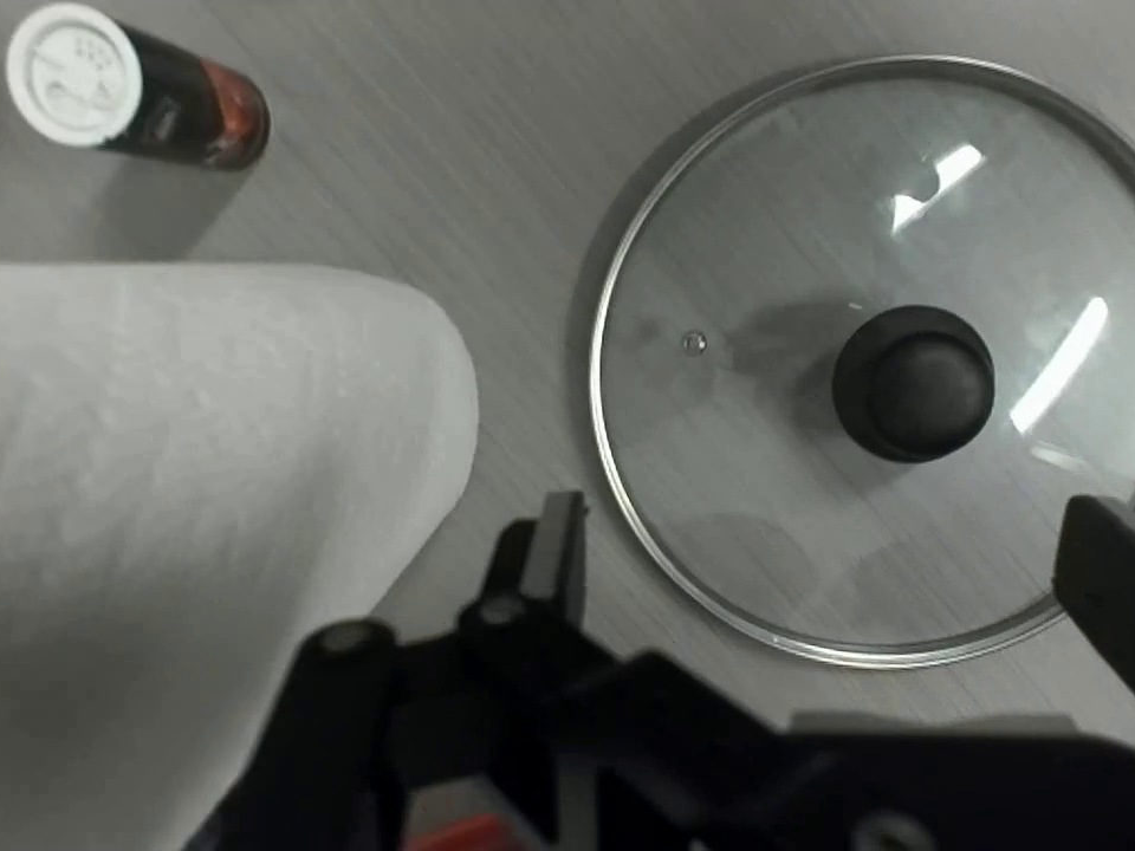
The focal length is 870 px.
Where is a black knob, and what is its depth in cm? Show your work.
Pixel: (914, 374)
Endpoints: (832, 384), (993, 384)
Span in the image = 993 - 832 = 161 px
True span: about 5.5 cm
Distance from the camera = focal length * true span / span in the image = 870 * 5.5 / 161 = 29.7 cm
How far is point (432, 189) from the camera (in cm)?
35.3
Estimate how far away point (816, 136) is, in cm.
34.3
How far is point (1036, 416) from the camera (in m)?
0.358
